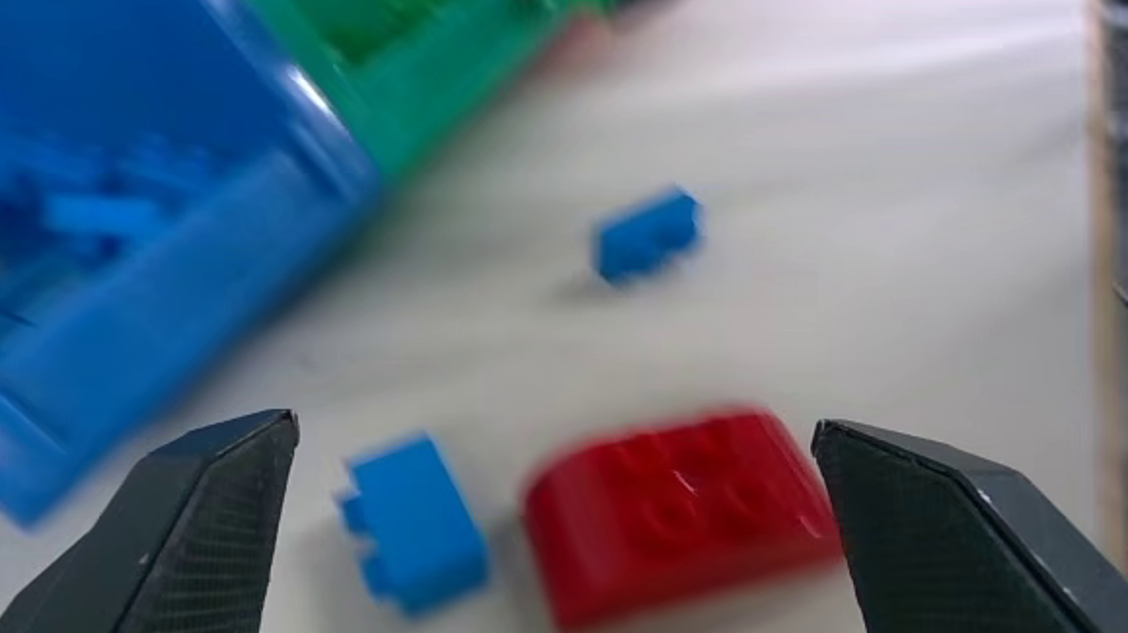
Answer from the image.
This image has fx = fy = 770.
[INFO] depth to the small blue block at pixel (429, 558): 14.7 centimetres
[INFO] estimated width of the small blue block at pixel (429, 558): 1.9 centimetres
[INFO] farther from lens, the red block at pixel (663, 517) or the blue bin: The blue bin
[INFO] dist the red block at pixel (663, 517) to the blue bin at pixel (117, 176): 18.6 centimetres
